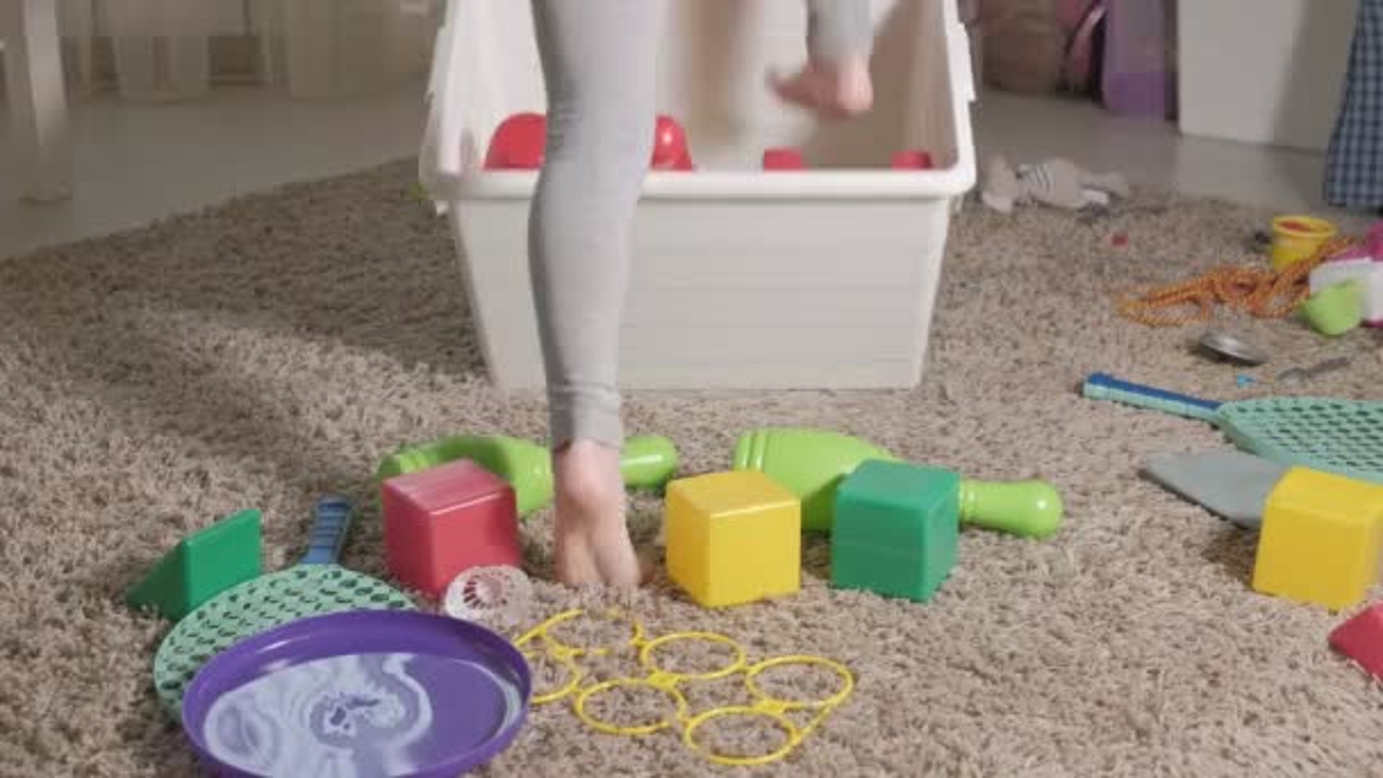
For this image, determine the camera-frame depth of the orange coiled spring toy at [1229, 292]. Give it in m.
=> ~2.17 m.
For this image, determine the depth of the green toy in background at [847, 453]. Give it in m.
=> ~1.68 m.
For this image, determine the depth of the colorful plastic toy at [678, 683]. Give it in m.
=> ~1.51 m.
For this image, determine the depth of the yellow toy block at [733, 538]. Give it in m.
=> ~1.57 m.
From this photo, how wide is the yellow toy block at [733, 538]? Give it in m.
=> ~0.09 m.
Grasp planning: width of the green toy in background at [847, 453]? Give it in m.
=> ~0.06 m.
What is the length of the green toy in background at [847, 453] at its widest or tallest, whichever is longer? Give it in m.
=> ~0.21 m.
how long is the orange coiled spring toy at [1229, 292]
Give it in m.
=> ~0.21 m.
